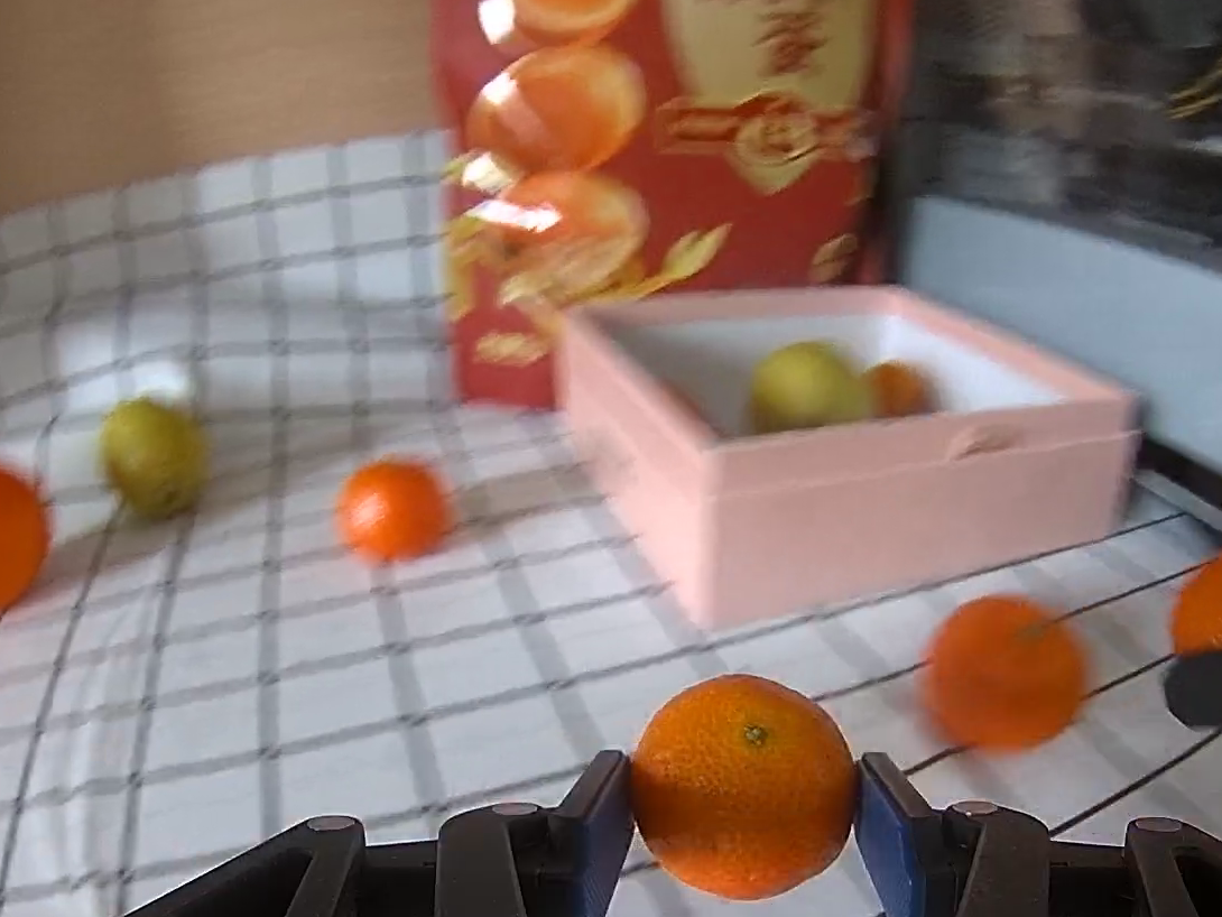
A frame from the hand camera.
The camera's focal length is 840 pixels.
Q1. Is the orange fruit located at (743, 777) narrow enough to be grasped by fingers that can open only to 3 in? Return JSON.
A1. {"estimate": true}

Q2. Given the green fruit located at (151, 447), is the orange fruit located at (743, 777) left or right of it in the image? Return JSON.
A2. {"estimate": "right"}

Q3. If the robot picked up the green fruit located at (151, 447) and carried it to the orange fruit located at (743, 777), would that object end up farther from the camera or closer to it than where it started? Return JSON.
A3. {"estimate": "closer"}

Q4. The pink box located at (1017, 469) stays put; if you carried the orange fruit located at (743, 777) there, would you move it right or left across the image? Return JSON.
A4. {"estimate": "right"}

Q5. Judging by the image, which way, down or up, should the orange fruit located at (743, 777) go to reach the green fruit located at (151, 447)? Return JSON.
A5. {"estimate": "up"}

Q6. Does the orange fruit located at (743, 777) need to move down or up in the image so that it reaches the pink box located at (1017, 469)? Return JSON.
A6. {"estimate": "up"}

